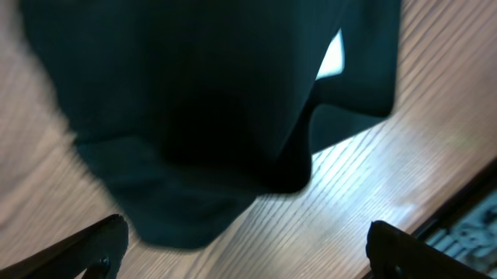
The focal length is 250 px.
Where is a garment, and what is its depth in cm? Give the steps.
Position in the image: (199, 108)
Edges: (69, 124), (374, 124)
Size in pixels = 374 - 69 = 305 px
True size: about 26.7 cm
Distance from the camera = focal length * true size / size in pixels = 250 * 26.7 / 305 = 21.9 cm
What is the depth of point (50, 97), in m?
0.19
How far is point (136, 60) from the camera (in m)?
0.19
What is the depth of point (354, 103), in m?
0.22
